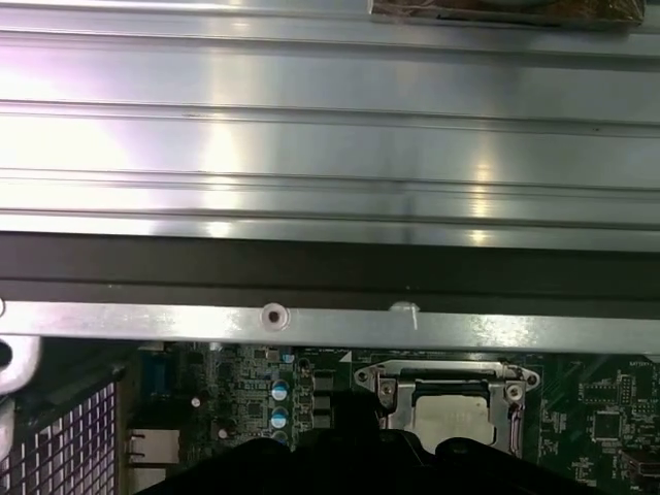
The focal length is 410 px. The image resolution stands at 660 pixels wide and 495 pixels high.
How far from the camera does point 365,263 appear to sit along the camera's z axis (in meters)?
0.073

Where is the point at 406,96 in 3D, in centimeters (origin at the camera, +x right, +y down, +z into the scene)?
(4.7, -9.5, 24.8)

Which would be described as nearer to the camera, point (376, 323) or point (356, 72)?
point (376, 323)

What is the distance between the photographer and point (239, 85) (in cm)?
24.4

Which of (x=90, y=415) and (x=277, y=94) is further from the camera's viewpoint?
(x=277, y=94)

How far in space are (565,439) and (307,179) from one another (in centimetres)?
21.2

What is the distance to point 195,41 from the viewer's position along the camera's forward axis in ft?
0.792

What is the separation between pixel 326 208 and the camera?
0.808 ft

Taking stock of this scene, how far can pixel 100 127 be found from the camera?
23.5cm

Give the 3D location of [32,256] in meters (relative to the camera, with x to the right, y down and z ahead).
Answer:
(-0.053, 0.001, 0.071)

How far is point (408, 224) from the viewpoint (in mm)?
247

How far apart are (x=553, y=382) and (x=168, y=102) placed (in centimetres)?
27.7

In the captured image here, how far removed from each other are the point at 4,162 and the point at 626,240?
0.367 metres

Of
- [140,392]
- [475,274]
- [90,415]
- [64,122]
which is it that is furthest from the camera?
[64,122]

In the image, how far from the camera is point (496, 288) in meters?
0.073

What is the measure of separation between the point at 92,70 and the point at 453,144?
0.713 feet

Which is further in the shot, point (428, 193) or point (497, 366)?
point (428, 193)

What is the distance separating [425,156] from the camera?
9.78 inches

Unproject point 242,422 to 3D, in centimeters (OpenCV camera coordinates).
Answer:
(-4.9, 9.4, 22.6)

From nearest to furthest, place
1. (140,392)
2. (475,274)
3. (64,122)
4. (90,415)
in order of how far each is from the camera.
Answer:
(475,274)
(90,415)
(140,392)
(64,122)

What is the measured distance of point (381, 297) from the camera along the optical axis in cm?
7.3

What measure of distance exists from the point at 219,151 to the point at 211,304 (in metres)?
0.190

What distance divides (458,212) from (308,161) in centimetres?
9.6
